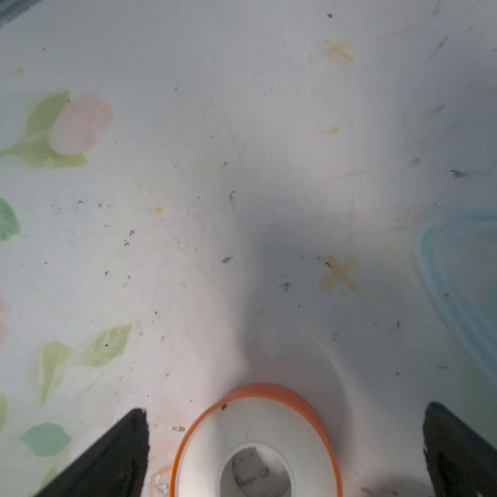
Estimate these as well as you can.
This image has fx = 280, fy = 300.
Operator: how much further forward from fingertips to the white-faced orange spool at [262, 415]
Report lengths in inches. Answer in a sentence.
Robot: The white-faced orange spool lies ahead of the gripper tips, along the gripper axis, by 0.9 inches.
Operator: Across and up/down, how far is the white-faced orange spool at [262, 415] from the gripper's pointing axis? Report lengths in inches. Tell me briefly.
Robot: It's 0.3 inches to the left and 1.2 inches down.
